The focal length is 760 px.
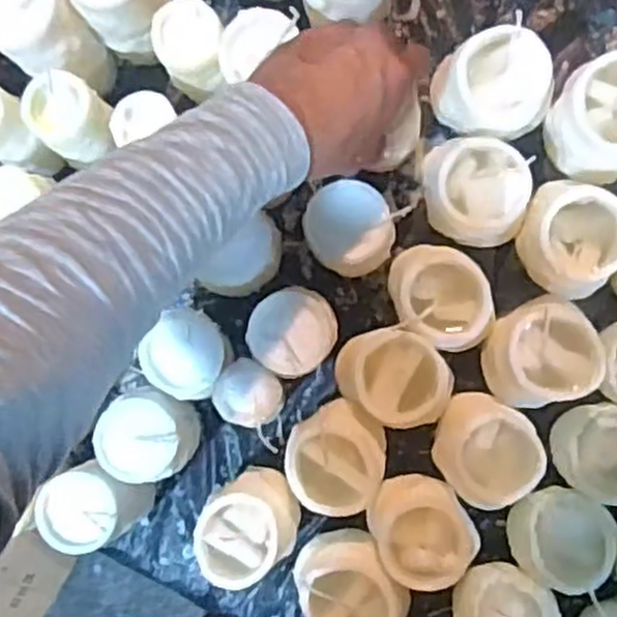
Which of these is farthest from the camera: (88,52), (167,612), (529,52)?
(167,612)

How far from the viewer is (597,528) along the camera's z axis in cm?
54.4

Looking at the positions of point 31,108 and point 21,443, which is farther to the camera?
point 31,108

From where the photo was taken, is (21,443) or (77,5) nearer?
(21,443)

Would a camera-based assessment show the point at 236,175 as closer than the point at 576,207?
Yes

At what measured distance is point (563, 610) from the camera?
1.749 feet

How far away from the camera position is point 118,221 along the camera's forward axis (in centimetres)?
34.6

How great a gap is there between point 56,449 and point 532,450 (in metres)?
0.32

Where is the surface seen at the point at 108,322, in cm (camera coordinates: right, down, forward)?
(-8.9, 0.7, 33.7)

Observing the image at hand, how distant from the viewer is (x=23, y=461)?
318 mm

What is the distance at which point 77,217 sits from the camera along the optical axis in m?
0.34

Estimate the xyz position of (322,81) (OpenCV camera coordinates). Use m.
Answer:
(0.008, -0.127, 0.437)

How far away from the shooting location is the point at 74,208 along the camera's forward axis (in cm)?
34.0

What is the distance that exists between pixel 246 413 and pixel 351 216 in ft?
0.50

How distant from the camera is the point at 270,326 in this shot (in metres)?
0.53

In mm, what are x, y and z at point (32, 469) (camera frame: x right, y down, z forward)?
(-120, 70, 329)

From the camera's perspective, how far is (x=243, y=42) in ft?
1.73

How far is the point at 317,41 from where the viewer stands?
1.473 feet

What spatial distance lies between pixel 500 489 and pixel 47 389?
12.91 inches

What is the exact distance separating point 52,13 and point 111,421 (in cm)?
28.9

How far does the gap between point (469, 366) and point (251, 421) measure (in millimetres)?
188

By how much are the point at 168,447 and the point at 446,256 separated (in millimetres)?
237

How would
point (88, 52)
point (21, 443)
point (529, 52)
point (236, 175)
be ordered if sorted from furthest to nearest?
point (88, 52) > point (529, 52) > point (236, 175) > point (21, 443)
